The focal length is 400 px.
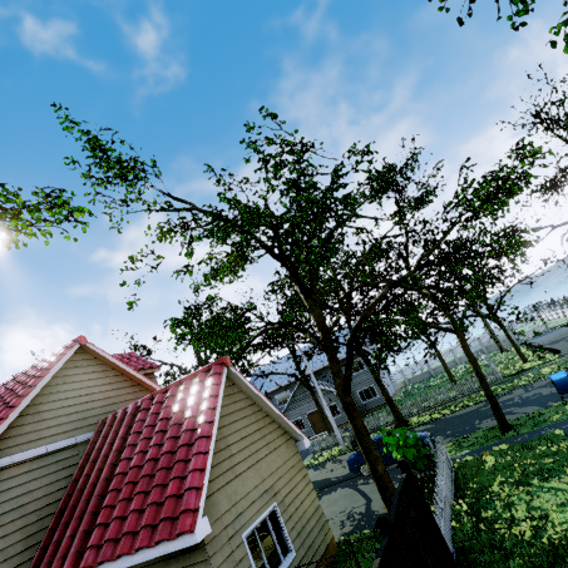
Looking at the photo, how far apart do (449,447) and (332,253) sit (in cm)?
1081

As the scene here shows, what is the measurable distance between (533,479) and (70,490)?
13312 millimetres

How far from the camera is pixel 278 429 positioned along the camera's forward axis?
13469mm

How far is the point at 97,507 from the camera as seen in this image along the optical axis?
10.1 meters

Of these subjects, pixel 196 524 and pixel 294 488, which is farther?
pixel 294 488

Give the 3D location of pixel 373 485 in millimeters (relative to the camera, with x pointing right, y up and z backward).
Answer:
(3960, -9042, -18264)

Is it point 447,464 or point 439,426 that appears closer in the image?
point 447,464

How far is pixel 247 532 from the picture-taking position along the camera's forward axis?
381 inches

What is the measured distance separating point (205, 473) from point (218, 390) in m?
2.36

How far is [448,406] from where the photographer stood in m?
28.5

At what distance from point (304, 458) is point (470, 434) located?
1704 cm

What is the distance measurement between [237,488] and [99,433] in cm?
550

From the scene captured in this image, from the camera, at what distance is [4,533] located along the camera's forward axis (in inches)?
382

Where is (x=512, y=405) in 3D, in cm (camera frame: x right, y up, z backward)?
(1218, -650, -2189)

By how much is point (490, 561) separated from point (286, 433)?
21.9ft

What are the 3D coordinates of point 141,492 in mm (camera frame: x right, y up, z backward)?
(-3385, -4905, -9492)

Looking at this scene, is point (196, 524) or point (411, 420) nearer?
point (196, 524)

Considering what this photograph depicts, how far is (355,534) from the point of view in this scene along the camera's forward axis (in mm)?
12881

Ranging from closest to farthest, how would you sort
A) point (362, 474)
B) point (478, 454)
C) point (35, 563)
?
point (35, 563)
point (478, 454)
point (362, 474)

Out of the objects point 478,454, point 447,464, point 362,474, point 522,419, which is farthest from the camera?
point 362,474

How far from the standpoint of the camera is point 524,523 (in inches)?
384

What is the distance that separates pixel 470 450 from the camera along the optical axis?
17.3 m

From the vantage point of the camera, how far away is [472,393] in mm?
29788
